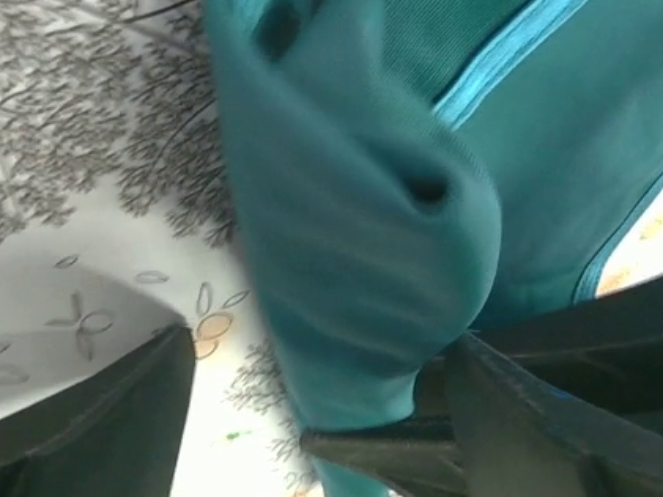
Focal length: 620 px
The range from the camera to point x=68, y=434 is 3.2 inches.
Looking at point x=194, y=395 and point x=178, y=98, the camera sits closer to point x=178, y=98.
A straight line from point x=178, y=98 to point x=194, y=395 would be 3.6 inches long.
For point x=629, y=279 versus point x=353, y=291, the deeper object is point x=629, y=279.
